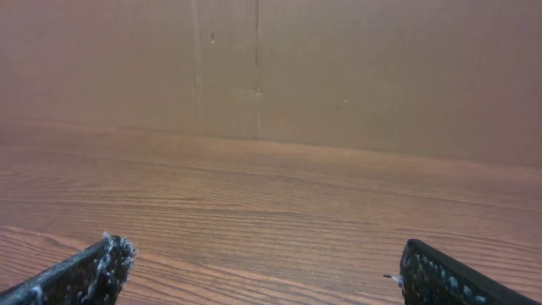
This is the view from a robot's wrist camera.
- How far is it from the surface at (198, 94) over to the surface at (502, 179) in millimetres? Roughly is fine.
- approx. 641mm
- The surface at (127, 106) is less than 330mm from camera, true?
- no
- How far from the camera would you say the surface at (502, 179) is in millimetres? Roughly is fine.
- approx. 498mm
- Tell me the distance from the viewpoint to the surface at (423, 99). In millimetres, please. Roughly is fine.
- approx. 550mm
